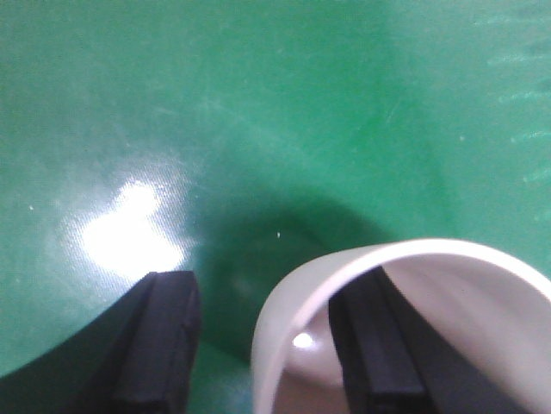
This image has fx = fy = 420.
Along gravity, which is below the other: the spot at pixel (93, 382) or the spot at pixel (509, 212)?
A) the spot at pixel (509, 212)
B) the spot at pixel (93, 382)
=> A)
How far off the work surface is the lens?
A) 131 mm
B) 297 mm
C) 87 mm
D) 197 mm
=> D)
